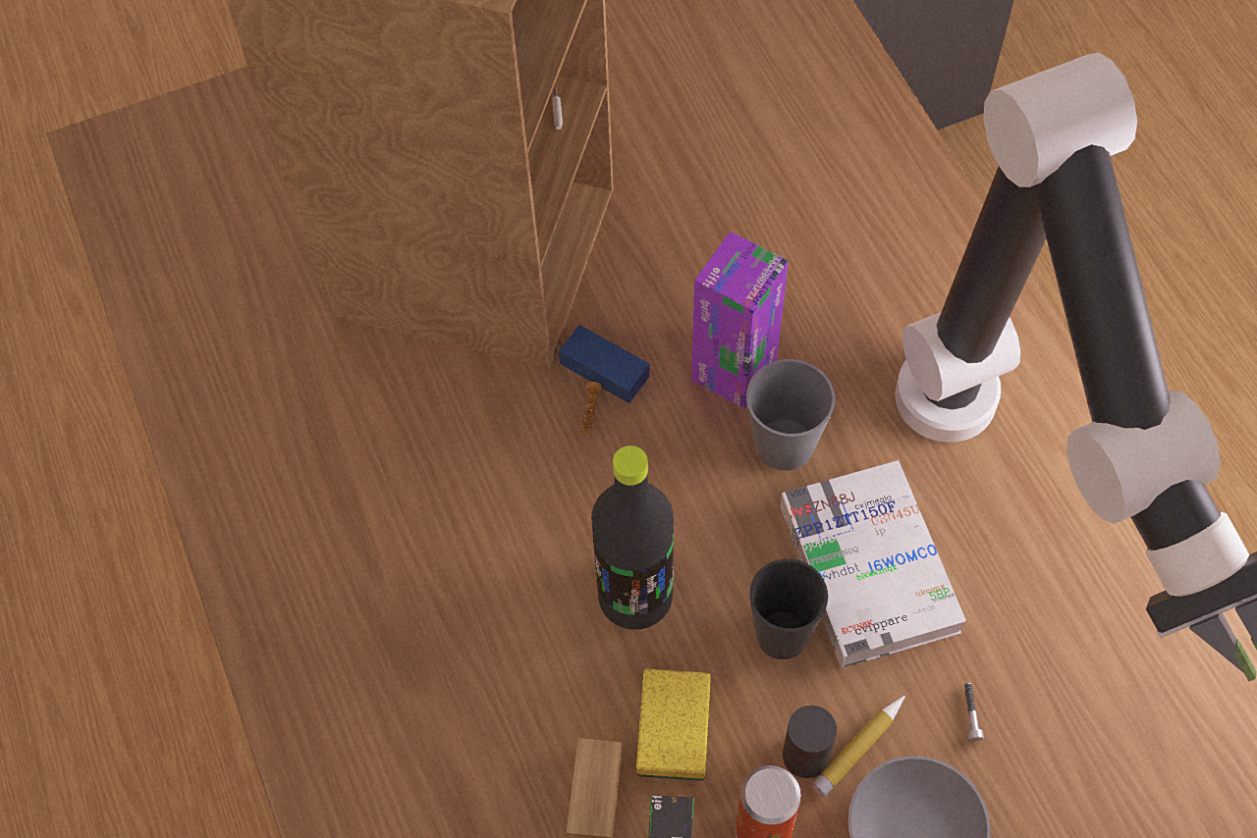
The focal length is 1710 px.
1. Tell me the distance from the camera to the plug located at (557, 110).
[A] 1.78 metres
[B] 0.90 metres
[A] 1.78 metres
2. From where this photo was taken, how far away is point (856, 623)?
[A] 2.46 metres
[B] 1.69 metres
[C] 1.16 metres
[B] 1.69 metres
3. Estimate the camera's range to point (776, 446).
[A] 2.84 metres
[B] 1.74 metres
[B] 1.74 metres
